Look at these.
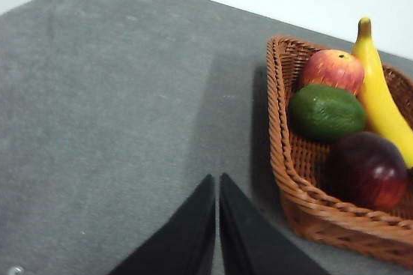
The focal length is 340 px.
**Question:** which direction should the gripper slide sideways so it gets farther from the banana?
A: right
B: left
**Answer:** B

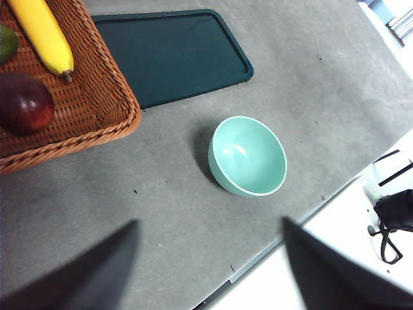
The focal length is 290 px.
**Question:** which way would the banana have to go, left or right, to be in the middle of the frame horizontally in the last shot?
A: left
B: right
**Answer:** B

